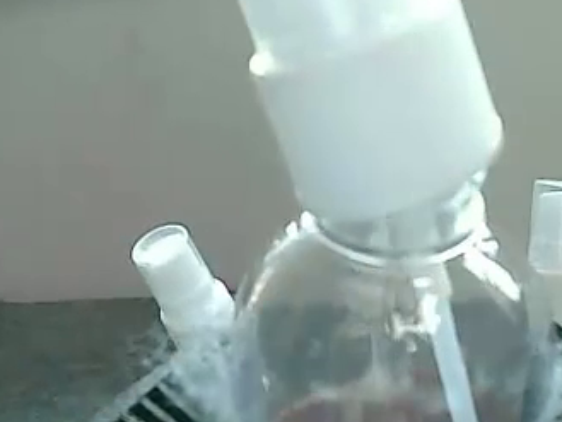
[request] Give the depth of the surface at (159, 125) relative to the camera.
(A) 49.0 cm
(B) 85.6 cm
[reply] A
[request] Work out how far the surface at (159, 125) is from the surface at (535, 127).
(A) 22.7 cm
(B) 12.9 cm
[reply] A
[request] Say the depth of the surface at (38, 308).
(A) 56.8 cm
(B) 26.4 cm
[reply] A
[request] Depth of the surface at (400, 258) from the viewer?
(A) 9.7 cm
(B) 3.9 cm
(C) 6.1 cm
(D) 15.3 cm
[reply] A
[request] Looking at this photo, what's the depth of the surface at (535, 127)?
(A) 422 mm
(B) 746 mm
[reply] A
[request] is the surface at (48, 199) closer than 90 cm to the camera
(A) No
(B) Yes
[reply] B
